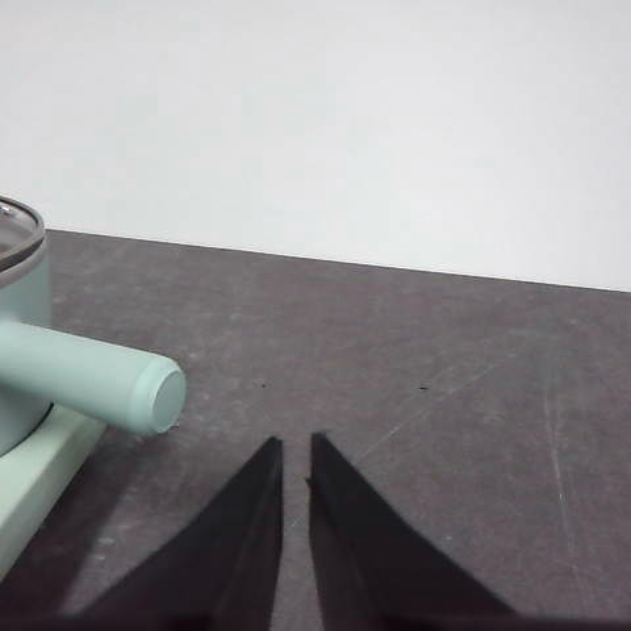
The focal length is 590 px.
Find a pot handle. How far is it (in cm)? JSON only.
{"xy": [130, 388], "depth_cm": 21.7}
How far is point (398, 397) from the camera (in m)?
0.46
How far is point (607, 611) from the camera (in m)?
0.29
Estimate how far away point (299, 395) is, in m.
0.45
